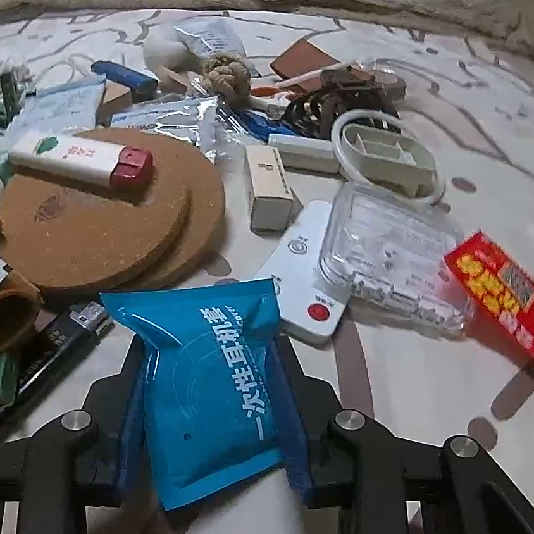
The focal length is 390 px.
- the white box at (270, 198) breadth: 0.02 meters
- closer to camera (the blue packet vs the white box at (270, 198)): the blue packet
